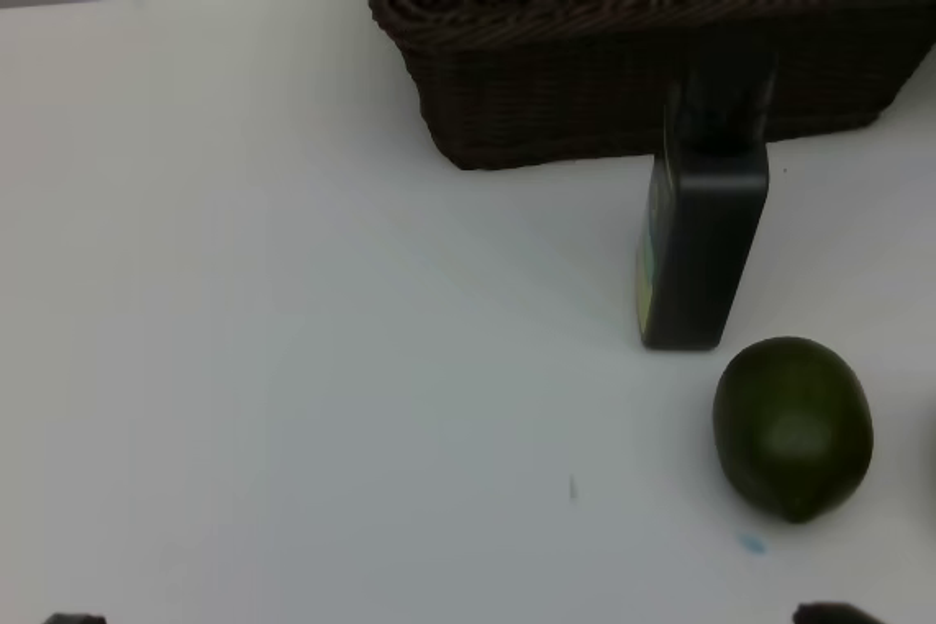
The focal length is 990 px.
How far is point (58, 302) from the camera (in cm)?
47.6
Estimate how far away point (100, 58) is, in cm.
58.2
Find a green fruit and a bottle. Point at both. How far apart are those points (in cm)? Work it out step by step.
Green fruit: pixel (792, 413), depth: about 37.1 cm
Bottle: pixel (708, 192), depth: about 36.8 cm
Difference in the image plane: about 8.7 cm
Depth difference = 37.1 - 36.8 = 0.3 cm
Total distance = sqrt(difference in the image plane^2 + depth difference^2) = sqrt(8.7^2 + 0.3^2) = 8.7 cm
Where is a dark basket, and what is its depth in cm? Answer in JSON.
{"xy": [527, 82], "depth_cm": 46.1}
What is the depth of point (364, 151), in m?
0.530
